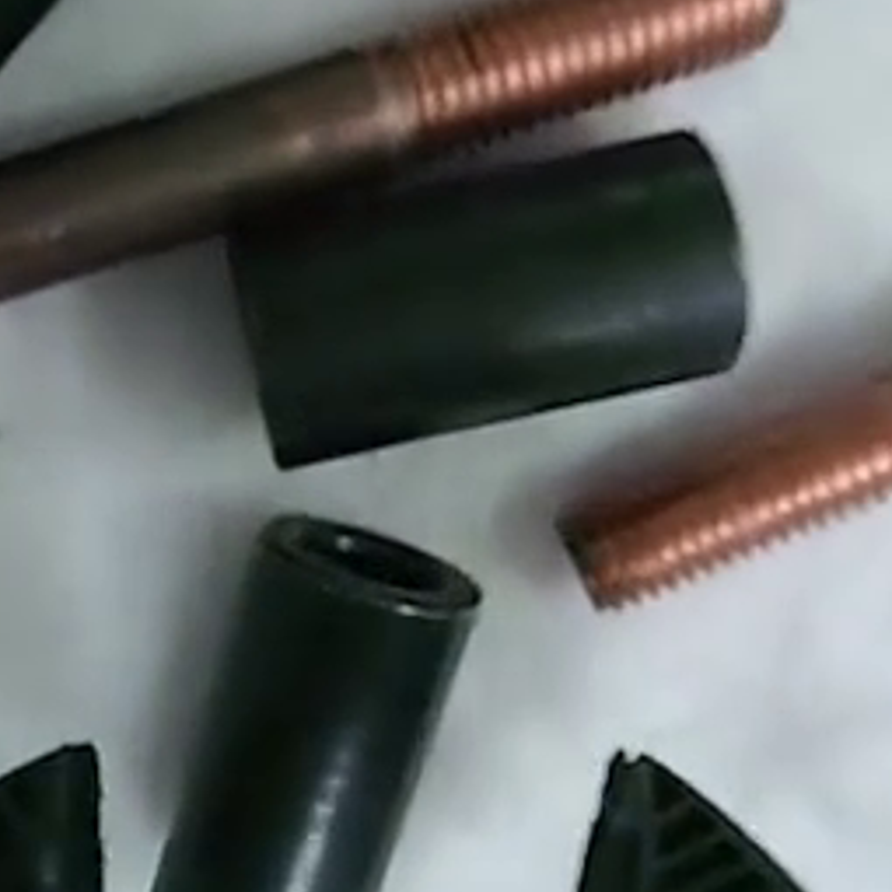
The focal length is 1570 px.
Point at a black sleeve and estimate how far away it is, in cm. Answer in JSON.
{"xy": [309, 753], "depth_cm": 12.6}
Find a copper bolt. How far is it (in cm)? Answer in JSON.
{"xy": [232, 155], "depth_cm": 11.7}
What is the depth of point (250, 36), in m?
0.122
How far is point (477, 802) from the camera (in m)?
0.141
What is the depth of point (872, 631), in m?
0.134
